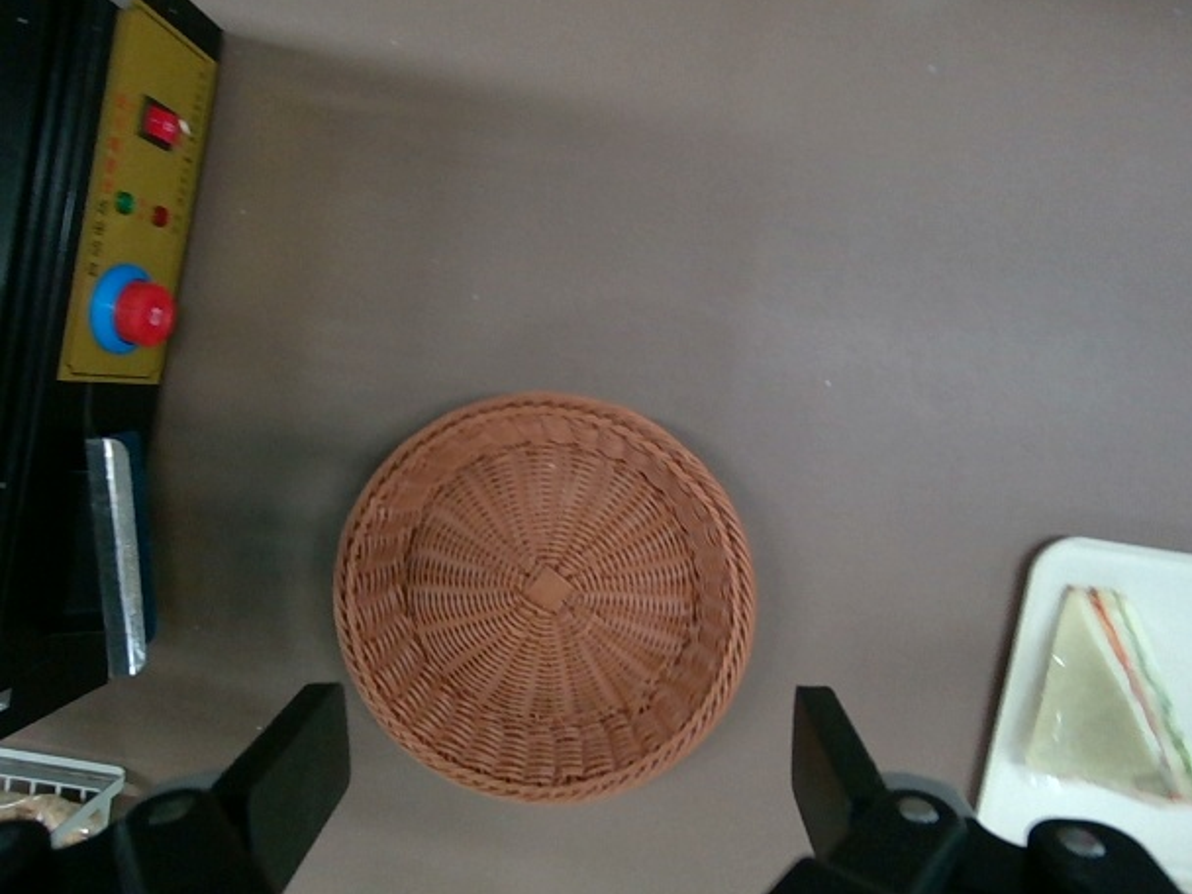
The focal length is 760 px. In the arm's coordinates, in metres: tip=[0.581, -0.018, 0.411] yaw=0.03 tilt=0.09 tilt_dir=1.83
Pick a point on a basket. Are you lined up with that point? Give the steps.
Basket: pixel (546, 575)
Spot straight below the gripper: (624, 484)
Gap right in the image ≈ -0.059 m
Gap up in the image ≈ -0.068 m
Image right, in the arm's axes = (cos(yaw), sin(yaw)) = (cos(0.03), sin(0.03)) = (1.000, 0.030)
Image up, in the arm's axes = (-sin(yaw), cos(yaw)) = (-0.030, 1.000)
Move = gap right × image right + gap up × image up = -0.059 × (1.000, 0.030) + (-0.068) × (-0.030, 1.000) = (-0.057, -0.070) m
Target = tip + move = (0.581, -0.018) + (-0.057, -0.070) = (0.524, -0.088) m
Length of the move = √((-0.057)² + (-0.070)²) = 0.090 m
Lined up (within 0.02 m)? 0.090 ≥ 0.02, so no
